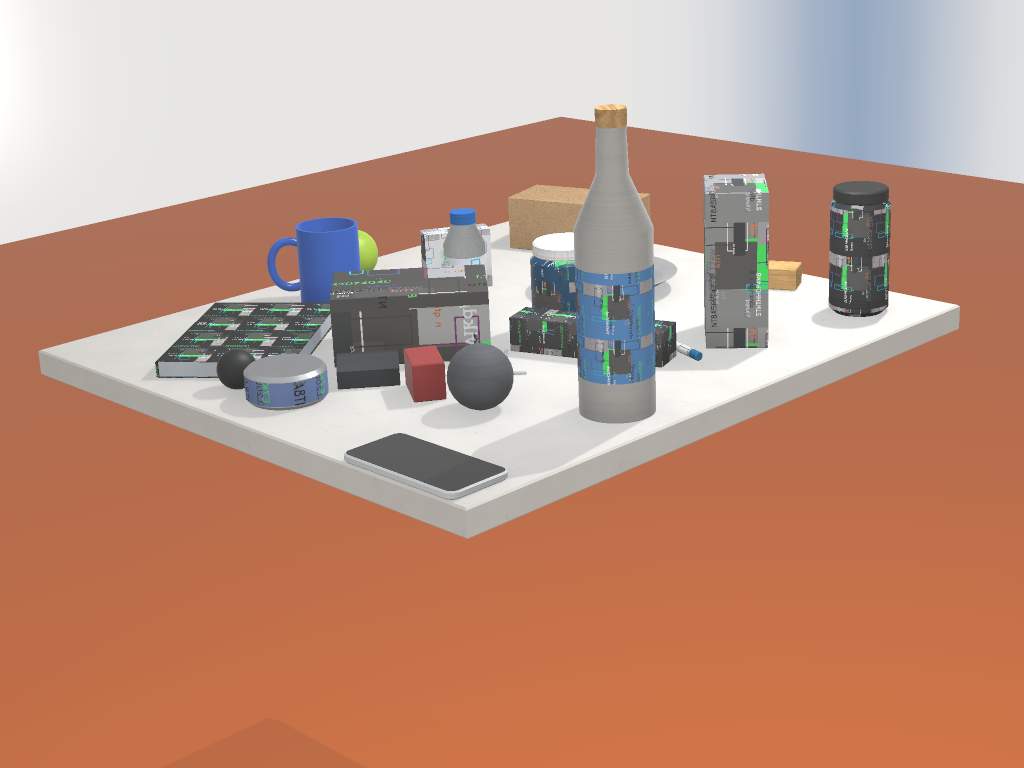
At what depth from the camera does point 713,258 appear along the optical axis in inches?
75.47

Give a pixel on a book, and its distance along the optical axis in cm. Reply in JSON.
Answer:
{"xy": [245, 333], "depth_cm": 201.0}

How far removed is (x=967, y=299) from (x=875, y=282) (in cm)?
342.1

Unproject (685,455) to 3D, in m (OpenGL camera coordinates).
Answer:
(0.406, -0.167, -4.216)

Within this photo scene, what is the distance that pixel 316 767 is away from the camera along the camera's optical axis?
296.2 centimetres

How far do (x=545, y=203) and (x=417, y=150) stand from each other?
5.43m

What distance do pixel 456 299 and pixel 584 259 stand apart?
256 millimetres

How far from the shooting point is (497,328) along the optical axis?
80.81 inches

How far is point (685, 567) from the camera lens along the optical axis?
143.09 inches

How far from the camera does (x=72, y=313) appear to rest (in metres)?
5.55

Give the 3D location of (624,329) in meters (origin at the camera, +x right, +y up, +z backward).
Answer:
(0.107, 0.052, -1.712)

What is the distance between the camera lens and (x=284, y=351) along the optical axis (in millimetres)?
1942

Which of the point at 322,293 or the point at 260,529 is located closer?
the point at 322,293

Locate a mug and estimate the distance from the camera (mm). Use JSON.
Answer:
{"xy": [319, 255], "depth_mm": 2125}

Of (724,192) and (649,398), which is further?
(724,192)

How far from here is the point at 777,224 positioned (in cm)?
624.3

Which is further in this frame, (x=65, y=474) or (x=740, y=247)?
(x=65, y=474)

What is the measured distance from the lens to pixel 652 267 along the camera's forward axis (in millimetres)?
1718

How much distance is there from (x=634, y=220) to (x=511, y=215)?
699 mm
